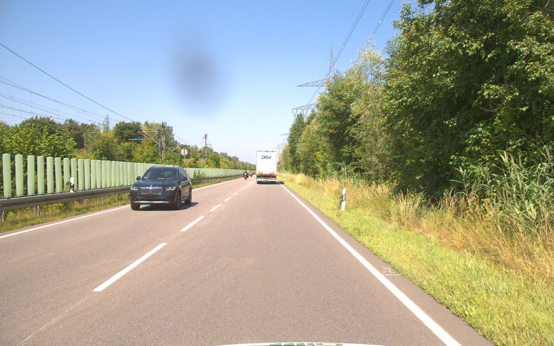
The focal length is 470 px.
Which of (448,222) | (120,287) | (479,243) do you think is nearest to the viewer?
(120,287)

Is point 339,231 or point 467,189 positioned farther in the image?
point 467,189

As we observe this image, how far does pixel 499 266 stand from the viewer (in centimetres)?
782

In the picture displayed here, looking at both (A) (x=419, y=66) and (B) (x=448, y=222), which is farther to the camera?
(A) (x=419, y=66)

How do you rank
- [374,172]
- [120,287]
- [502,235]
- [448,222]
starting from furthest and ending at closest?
[374,172]
[448,222]
[502,235]
[120,287]

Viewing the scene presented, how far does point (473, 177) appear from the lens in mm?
13120

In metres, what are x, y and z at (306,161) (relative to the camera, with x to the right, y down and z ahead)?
(3.89, -1.30, 73.10)

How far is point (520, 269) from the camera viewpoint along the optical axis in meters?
7.32

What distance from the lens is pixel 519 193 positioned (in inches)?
359

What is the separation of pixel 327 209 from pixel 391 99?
15.2 ft

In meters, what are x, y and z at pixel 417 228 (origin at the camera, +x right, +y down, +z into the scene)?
(3.66, 1.50, 12.54)

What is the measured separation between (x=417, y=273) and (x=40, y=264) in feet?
19.7

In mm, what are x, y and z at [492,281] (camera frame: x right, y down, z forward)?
(2640, 1326, 5831)

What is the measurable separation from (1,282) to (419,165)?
15.8 metres

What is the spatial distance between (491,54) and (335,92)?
76.7ft

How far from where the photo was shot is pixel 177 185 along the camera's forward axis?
62.3 feet

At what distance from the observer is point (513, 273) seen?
6913mm

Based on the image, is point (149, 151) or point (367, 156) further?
point (149, 151)

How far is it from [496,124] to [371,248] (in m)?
5.91

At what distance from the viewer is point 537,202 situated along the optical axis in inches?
346

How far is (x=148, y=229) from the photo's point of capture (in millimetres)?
12308

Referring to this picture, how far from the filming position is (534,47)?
979 centimetres

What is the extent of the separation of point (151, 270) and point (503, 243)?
6.02 meters
